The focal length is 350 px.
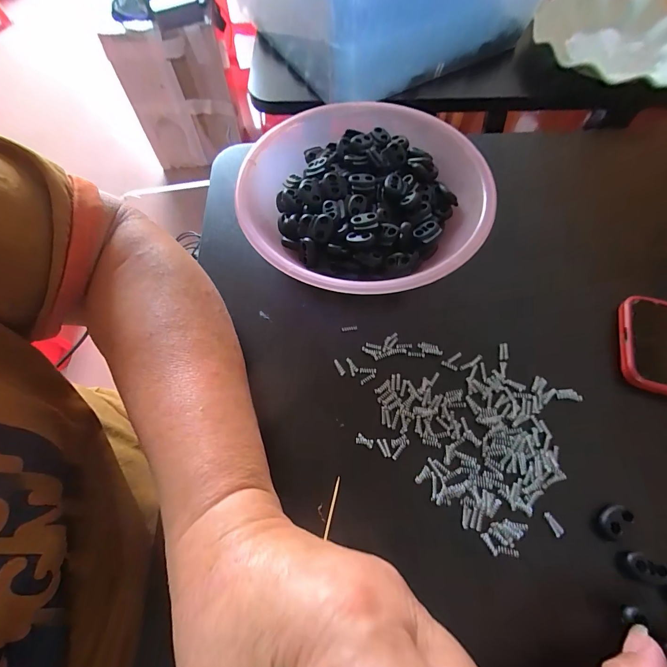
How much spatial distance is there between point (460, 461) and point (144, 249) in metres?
0.23

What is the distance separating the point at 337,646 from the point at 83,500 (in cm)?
20.1

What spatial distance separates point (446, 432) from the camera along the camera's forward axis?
0.730 ft

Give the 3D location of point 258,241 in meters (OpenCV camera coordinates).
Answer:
(-0.052, -0.064, 0.245)

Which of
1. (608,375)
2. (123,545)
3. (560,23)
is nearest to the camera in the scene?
(123,545)

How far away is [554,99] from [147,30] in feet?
4.23

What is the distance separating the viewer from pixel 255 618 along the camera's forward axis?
9.6cm

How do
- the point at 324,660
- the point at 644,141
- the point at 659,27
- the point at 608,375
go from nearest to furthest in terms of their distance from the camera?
the point at 324,660
the point at 608,375
the point at 644,141
the point at 659,27

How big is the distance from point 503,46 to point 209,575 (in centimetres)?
55.1

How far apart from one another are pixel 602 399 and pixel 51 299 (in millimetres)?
356

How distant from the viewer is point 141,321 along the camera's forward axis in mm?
185

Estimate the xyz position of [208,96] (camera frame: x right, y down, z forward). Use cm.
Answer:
(-43.8, -83.0, 123.5)

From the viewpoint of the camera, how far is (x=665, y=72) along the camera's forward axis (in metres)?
0.38

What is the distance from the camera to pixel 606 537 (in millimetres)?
200

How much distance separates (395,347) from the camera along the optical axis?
0.25m

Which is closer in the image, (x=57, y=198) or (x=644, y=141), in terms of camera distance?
(x=57, y=198)

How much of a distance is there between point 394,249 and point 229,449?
176 millimetres

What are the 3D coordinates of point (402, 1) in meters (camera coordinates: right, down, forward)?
(0.056, -0.272, 0.296)

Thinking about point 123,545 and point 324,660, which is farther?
point 123,545

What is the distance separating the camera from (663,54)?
40.2cm

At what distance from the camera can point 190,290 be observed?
20.6 centimetres

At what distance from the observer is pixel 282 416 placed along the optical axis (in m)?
0.23

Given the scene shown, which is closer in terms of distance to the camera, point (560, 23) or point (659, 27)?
point (659, 27)
